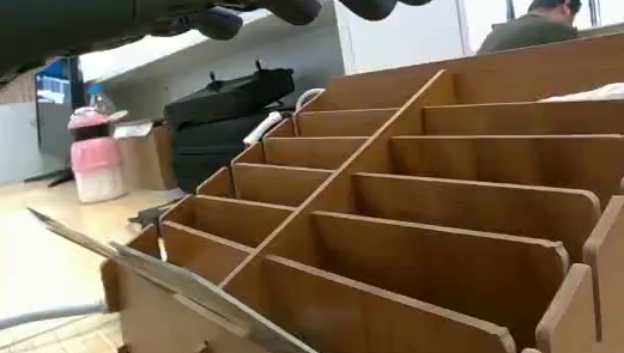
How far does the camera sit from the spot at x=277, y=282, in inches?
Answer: Close to 6.7 inches.
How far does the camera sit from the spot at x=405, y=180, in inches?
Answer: Close to 7.0 inches.
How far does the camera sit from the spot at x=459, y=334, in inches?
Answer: Close to 4.6 inches.
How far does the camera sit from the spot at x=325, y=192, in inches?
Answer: Close to 7.5 inches.
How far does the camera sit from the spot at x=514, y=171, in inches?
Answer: Close to 6.8 inches.
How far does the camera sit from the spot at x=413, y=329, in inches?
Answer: Close to 5.0 inches.
